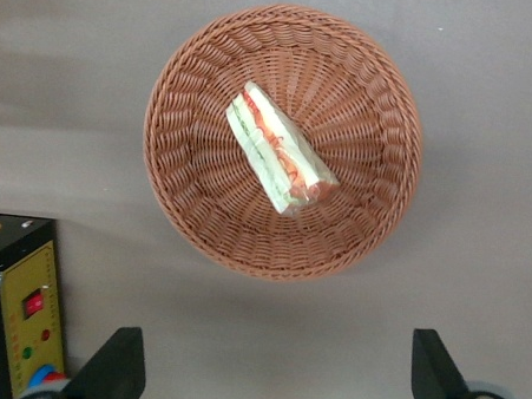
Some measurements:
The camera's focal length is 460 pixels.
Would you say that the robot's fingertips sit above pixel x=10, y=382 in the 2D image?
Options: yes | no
yes
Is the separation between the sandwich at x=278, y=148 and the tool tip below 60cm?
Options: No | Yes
Yes
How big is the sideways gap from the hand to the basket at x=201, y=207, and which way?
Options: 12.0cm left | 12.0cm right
12.0cm left
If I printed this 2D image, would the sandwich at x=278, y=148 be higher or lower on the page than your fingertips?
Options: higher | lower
higher
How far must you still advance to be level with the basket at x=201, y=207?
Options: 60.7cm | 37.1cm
37.1cm
